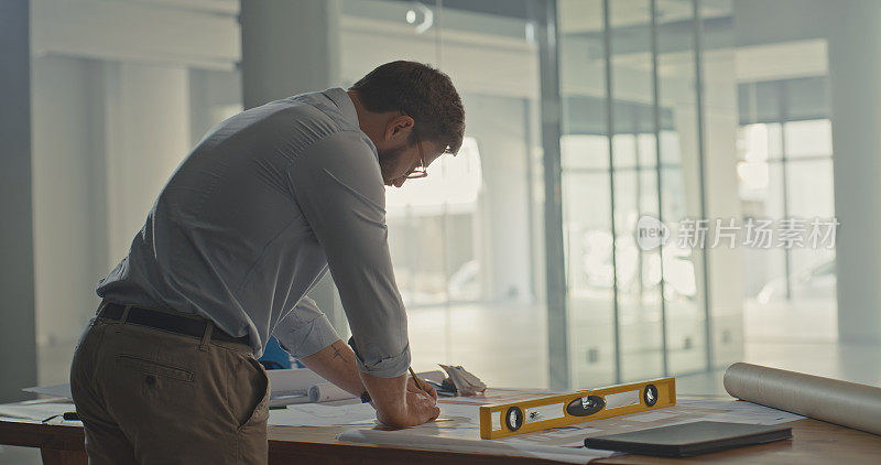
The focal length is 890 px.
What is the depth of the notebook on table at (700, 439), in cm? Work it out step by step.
Opposite edges: (609, 451), (786, 426)
True size ≈ 27.1 cm
Size in pixels = √((786 - 609)² + (451 - 426)²) = 179 px
Distance = focal length × true size / size in pixels = 890 × 27.1 / 179 = 134.7 cm
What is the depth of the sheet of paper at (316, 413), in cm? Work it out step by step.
Opposite edges: (269, 414), (375, 414)
True size ≈ 22.0 cm
Size in pixels = 375 - 269 = 106 px
Distance = focal length × true size / size in pixels = 890 × 22.0 / 106 = 184.7 cm
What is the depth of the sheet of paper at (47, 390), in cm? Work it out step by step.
Opposite edges: (22, 391), (70, 386)
True size ≈ 11.9 cm
Size in pixels = √((70 - 22)² + (391 - 386)²) = 48 px
Distance = focal length × true size / size in pixels = 890 × 11.9 / 48 = 220.6 cm
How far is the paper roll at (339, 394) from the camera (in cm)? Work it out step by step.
Opposite edges: (307, 394), (444, 379)
True size ≈ 31.9 cm
Size in pixels = √((444 - 307)² + (394 - 379)²) = 138 px
Distance = focal length × true size / size in pixels = 890 × 31.9 / 138 = 205.7 cm
